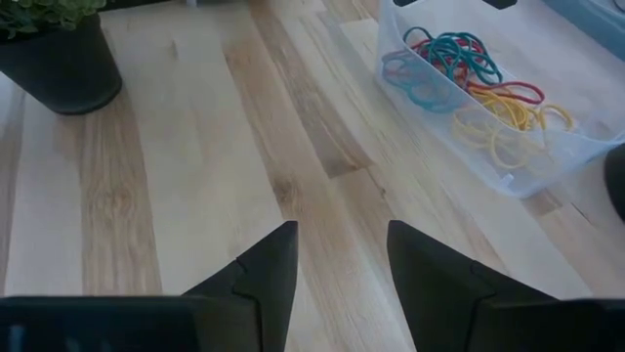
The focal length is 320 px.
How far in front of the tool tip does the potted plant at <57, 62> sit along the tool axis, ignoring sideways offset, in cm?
14.0
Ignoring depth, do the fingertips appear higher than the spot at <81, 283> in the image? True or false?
True
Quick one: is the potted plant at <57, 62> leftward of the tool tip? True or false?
True
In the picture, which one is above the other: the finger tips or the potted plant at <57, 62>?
The potted plant at <57, 62>
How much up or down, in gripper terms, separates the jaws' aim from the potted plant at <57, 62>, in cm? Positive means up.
+5.4
